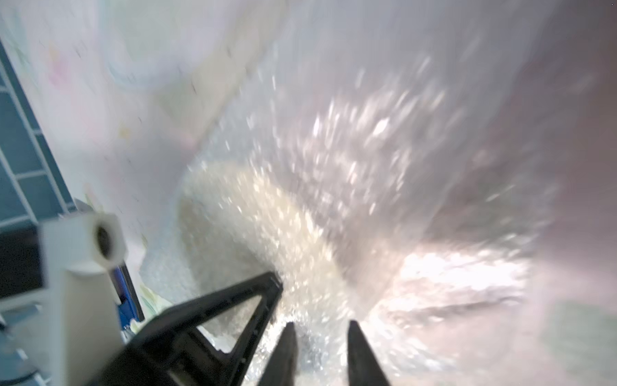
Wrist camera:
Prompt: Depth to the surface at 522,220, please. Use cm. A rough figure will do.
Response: 9 cm.

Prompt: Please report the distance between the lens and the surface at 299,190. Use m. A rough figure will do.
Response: 0.14 m.

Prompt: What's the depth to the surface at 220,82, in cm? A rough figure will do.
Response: 15 cm.

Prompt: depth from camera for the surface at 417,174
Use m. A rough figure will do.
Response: 0.10 m.

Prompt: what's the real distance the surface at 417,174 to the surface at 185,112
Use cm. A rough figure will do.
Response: 16 cm.

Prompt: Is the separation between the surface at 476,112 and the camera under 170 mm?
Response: Yes.

